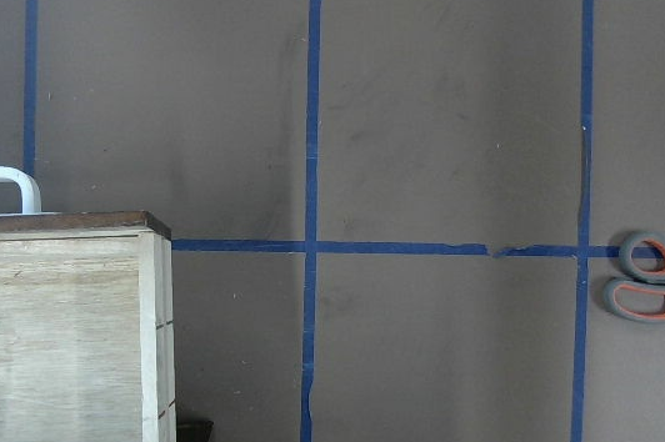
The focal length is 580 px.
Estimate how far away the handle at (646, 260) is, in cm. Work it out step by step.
Physical size ≈ 4.4 cm
Opposite edges: (646, 232), (646, 282)
Size in the image = 282 - 232 = 50 px
Distance from the camera = focal length · physical size / size in the image = 580 · 4.4 / 50 = 51.0 cm
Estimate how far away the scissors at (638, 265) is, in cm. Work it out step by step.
Physical size ≈ 7.7 cm
Opposite edges: (638, 232), (638, 321)
Size in the image = 321 - 232 = 89 px
Distance from the camera = focal length · physical size / size in the image = 580 · 7.7 / 89 = 50.2 cm
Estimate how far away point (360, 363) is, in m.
0.509
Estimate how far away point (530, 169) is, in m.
0.504
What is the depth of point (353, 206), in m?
0.504
